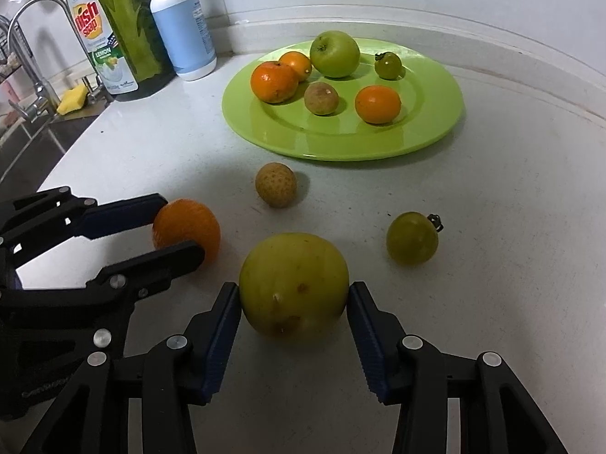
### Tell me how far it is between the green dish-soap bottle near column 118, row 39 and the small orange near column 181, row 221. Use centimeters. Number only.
29.3

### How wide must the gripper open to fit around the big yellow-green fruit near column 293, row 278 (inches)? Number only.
1.7

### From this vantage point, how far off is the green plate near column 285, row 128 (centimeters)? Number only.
21.2

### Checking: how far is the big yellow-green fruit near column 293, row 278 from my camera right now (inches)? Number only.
4.0

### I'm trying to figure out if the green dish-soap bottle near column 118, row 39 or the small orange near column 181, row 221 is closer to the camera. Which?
small orange

